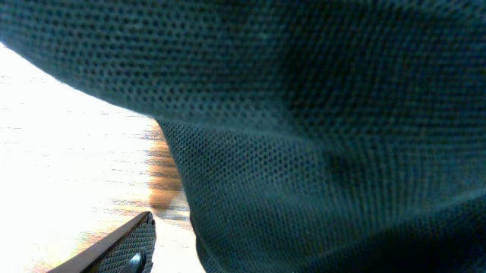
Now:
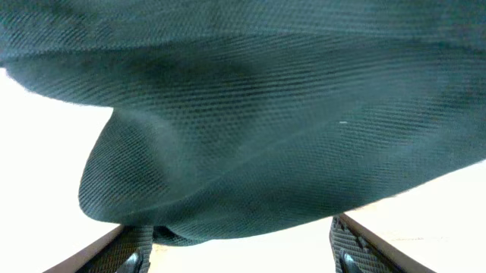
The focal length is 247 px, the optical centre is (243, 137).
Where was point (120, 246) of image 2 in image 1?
on the gripper
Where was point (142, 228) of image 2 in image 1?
on the gripper
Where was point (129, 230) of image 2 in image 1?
on the gripper
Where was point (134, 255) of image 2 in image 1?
on the gripper
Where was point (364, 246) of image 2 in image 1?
on the gripper
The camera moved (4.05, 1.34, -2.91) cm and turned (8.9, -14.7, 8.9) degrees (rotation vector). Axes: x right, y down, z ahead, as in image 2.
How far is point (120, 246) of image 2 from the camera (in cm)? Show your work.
In image 1: it moves with the camera, so can't triangulate
Depth by eye ≈ 7.2 cm
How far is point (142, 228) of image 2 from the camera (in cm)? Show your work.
In image 1: it moves with the camera, so can't triangulate
Depth by eye ≈ 8.6 cm
